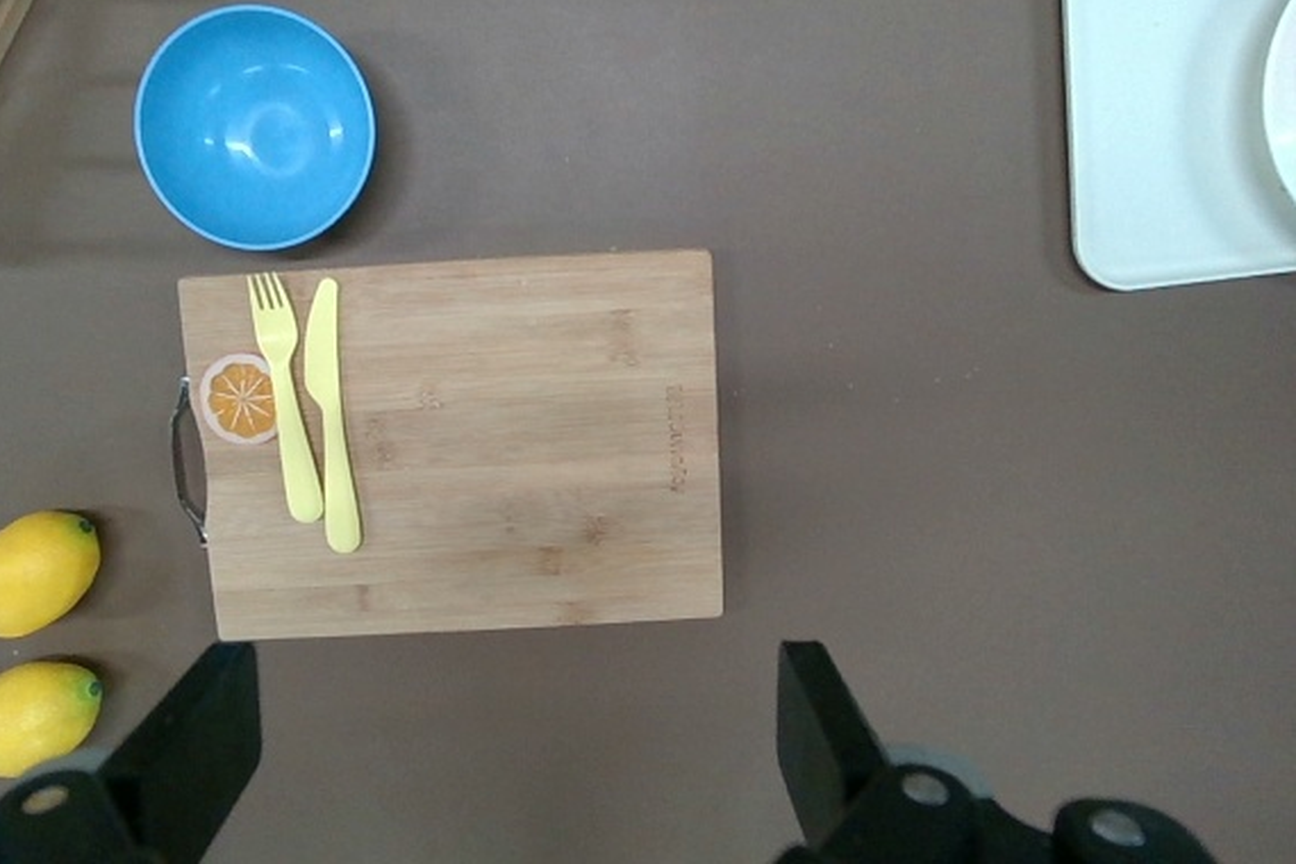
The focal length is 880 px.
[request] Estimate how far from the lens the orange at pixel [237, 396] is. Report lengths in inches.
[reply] 21.5 in
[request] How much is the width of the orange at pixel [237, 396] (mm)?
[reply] 43 mm
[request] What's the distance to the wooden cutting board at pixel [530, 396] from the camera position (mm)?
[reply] 549 mm
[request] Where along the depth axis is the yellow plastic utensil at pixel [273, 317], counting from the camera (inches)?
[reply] 21.2 in
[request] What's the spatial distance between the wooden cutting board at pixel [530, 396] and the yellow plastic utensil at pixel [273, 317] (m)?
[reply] 0.165 m
